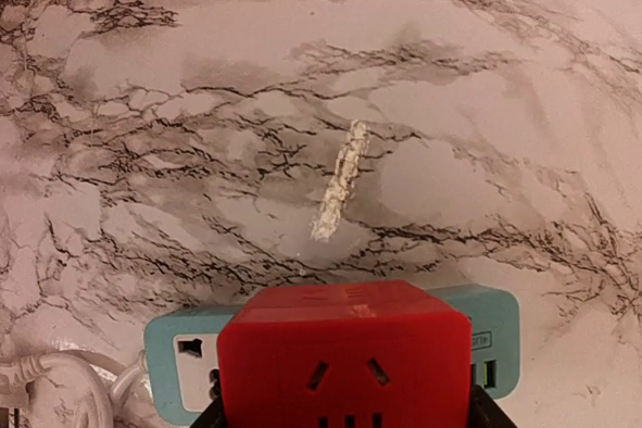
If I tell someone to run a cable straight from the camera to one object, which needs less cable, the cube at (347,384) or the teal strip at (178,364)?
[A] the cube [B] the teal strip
[A] the cube
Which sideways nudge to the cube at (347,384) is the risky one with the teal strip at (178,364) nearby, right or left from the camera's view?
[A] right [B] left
[B] left
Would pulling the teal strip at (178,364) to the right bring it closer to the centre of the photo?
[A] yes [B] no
[A] yes
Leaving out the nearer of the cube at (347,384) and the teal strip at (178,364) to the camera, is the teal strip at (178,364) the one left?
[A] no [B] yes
[B] yes
